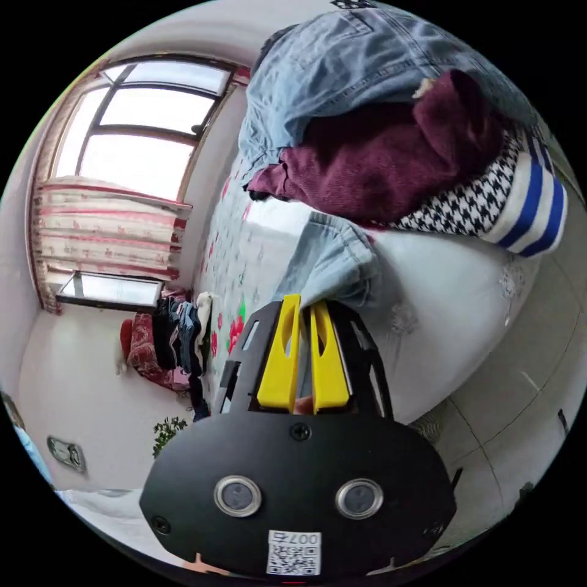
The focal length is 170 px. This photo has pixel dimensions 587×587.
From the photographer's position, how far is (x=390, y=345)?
0.178m

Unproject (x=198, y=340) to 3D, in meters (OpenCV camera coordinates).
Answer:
(-0.588, 0.263, 0.975)

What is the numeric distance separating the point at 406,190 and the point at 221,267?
3.092 feet

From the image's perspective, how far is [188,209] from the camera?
4.877 ft

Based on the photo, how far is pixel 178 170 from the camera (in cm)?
129.9

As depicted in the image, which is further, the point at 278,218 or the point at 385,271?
the point at 278,218

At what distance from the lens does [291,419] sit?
1.89 inches

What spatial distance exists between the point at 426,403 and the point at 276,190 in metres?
0.553

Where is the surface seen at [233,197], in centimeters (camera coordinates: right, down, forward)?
(-37.2, -65.3, 96.1)

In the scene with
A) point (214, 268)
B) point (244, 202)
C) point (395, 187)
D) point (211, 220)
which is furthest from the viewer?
point (211, 220)

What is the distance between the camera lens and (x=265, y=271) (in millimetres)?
452

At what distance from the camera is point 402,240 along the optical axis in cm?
17.7

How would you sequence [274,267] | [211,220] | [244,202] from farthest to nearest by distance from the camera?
1. [211,220]
2. [244,202]
3. [274,267]

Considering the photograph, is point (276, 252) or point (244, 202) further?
point (244, 202)

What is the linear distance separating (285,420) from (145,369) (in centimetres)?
208.0

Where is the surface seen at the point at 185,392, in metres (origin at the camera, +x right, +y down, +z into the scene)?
(-1.144, 1.003, 1.489)

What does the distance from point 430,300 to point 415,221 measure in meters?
0.087

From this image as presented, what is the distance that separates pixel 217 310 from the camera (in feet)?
2.873

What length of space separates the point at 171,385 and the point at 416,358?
2069 mm

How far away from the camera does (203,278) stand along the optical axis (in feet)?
4.625

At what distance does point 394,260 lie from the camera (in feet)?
0.607

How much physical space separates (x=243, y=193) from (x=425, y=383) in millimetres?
1007

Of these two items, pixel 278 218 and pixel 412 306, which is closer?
pixel 412 306
